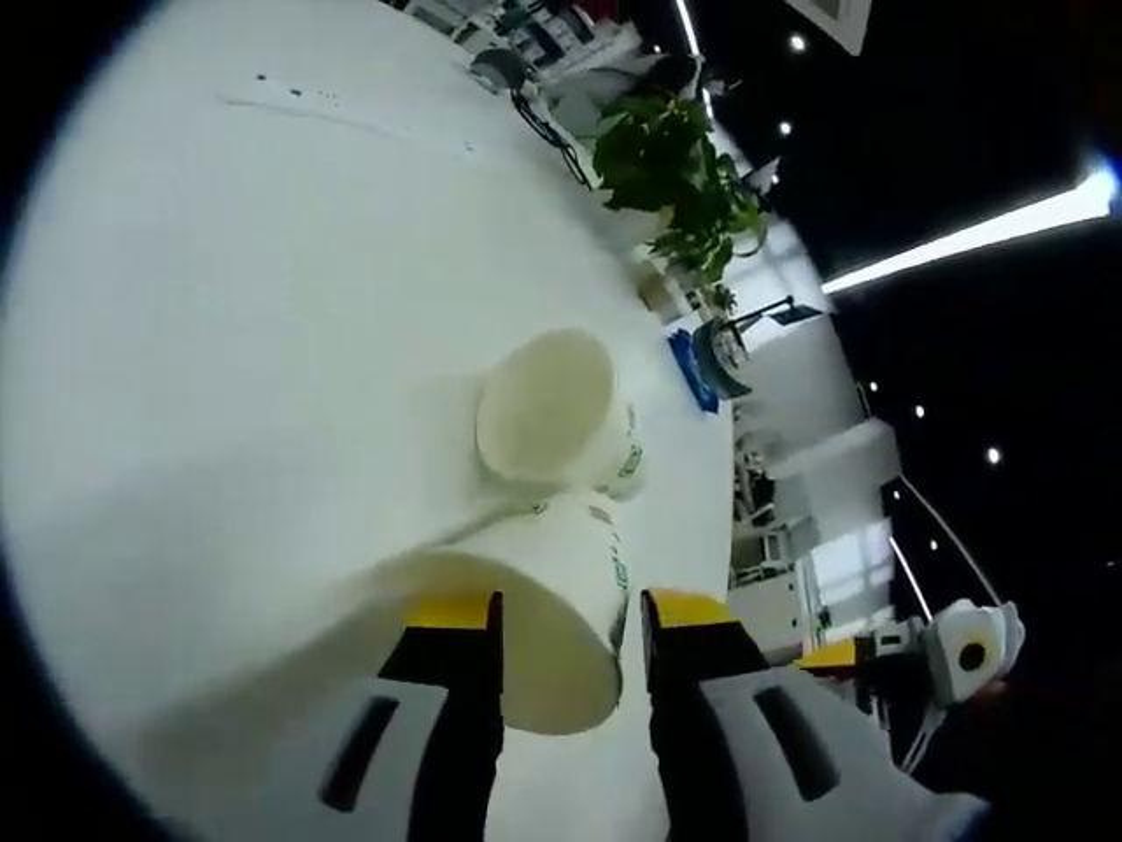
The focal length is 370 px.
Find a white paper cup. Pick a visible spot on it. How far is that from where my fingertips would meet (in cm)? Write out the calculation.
Where the fingertips would meet: pixel (563, 563), depth ≈ 12.4 cm
White paper cup: pixel (554, 421), depth ≈ 15.4 cm
Forward = object depth - fingertip depth = 15.4 - 12.4 = 3.0 cm
Right of the fingertips ≈ -0.4 cm
Down from the fingertips ≈ -5.0 cm
Total distance = √(forward² + right² + down²) = √(3.0² + (-0.4)² + (-5.0)²) = 5.8 cm
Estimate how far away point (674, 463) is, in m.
0.425
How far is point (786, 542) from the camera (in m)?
2.682
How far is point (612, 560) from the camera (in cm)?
11.7
